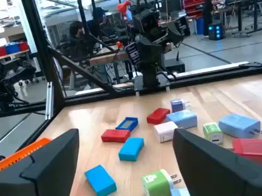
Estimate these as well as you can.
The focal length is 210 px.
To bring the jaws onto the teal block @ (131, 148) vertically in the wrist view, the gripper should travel 7.0 inches down.
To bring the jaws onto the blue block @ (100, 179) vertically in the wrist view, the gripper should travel 7.5 inches down.
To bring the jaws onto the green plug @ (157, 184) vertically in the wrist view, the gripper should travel 6.1 inches down.
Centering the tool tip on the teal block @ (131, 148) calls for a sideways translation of 1.3 inches right.
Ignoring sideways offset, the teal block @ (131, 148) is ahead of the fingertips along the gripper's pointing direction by 10.4 inches.
